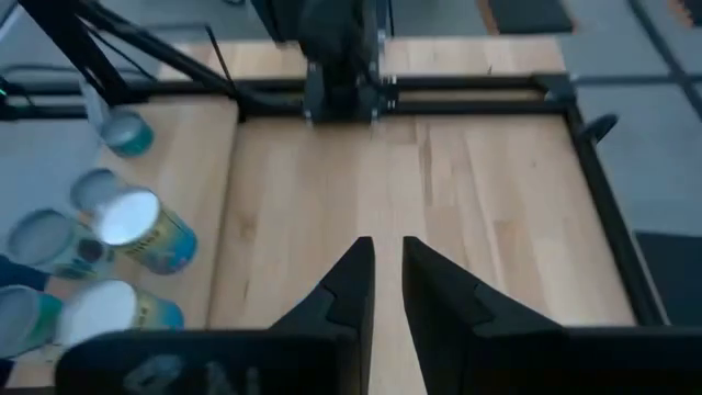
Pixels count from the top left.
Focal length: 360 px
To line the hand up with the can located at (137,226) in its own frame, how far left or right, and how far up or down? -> 226 millimeters left; 99 millimeters down
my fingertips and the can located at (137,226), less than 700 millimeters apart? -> yes
